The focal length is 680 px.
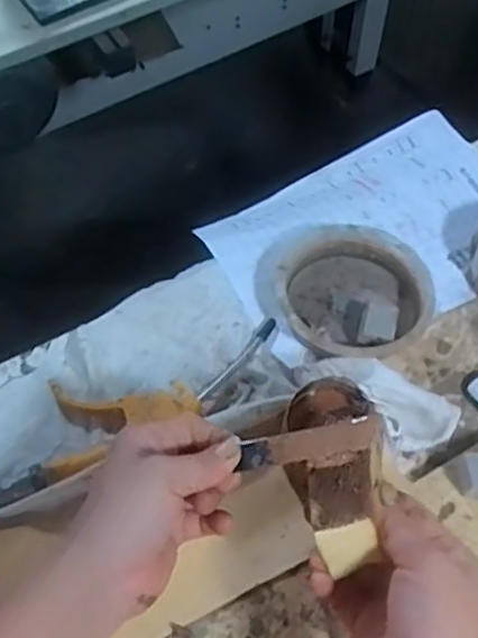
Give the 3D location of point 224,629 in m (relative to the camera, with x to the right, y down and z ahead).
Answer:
(-0.010, 0.204, 0.469)

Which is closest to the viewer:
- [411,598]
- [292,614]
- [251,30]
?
[411,598]

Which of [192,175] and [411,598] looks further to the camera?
[192,175]

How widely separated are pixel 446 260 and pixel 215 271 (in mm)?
209

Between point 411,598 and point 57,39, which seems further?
point 57,39

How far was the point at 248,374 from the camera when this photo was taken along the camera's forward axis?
22.42 inches

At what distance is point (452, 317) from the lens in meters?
0.602

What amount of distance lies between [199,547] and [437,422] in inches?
7.86

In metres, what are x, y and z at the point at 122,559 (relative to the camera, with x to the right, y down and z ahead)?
(-0.060, 0.123, 0.360)

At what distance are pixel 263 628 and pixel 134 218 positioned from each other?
1.347 m

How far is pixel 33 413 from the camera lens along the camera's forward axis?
55.7 cm

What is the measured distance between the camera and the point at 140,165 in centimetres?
164.1

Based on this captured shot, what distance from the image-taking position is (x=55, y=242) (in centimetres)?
157.4

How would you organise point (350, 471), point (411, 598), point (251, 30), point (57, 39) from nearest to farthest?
point (411, 598) → point (350, 471) → point (57, 39) → point (251, 30)

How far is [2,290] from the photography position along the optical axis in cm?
160.4

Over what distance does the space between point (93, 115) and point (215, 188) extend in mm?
466

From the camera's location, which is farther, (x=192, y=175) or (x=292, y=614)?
(x=192, y=175)

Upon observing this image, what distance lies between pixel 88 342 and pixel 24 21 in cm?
43.2

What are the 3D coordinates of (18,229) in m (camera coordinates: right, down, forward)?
(-0.495, -0.201, 1.506)

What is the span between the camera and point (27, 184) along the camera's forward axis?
4.748ft

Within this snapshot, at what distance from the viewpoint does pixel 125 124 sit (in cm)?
154.4

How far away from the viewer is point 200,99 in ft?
5.462

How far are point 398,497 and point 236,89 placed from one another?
1.501 m
